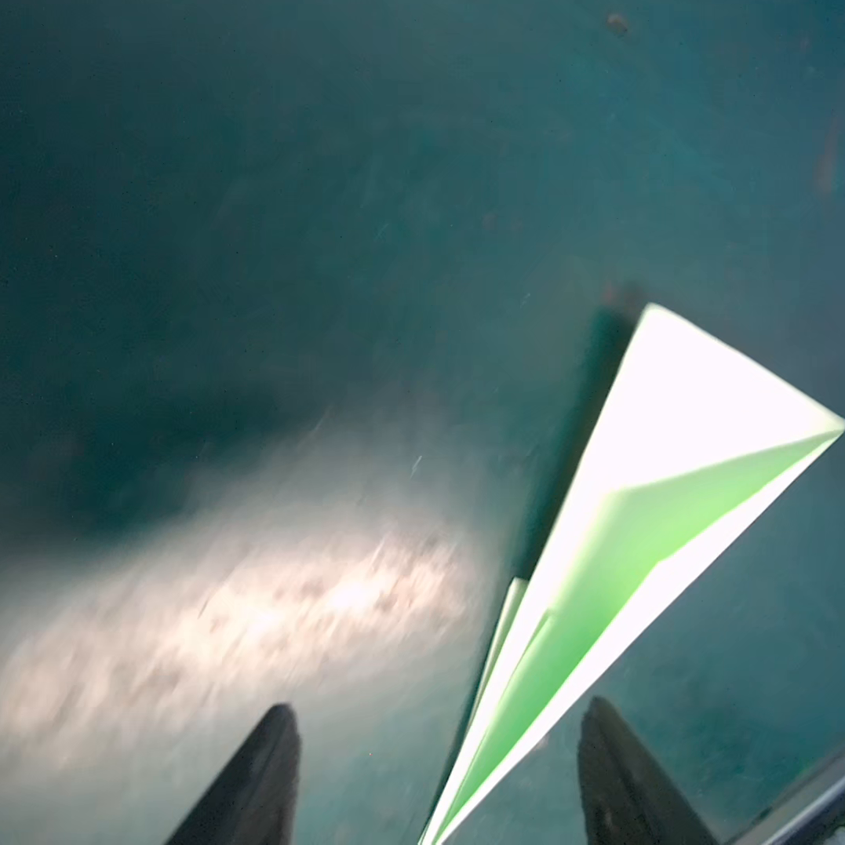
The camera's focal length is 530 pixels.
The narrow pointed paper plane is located 7 in from the end effector's fingertips.
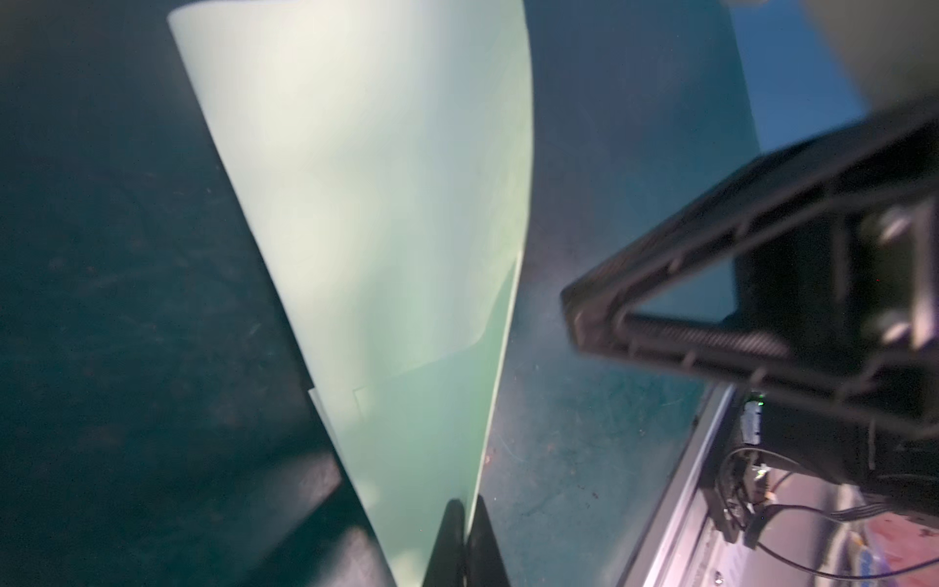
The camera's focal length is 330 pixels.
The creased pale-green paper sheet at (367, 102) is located 5 in from the end effector's fingertips.
